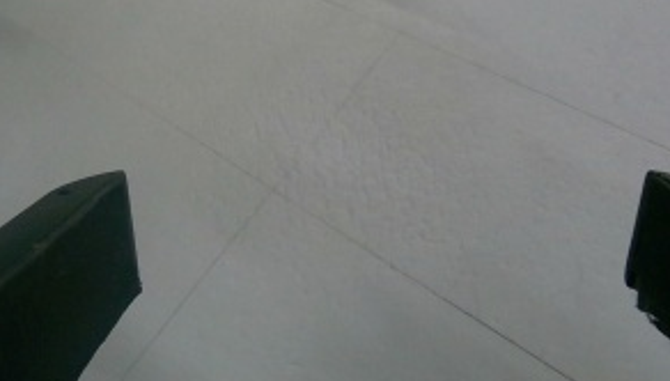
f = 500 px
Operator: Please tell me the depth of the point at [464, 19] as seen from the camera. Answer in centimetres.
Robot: 22.1
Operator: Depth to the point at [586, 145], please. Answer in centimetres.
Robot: 18.8
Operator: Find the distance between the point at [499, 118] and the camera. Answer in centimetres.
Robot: 19.7
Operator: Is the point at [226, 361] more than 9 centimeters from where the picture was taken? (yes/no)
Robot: yes
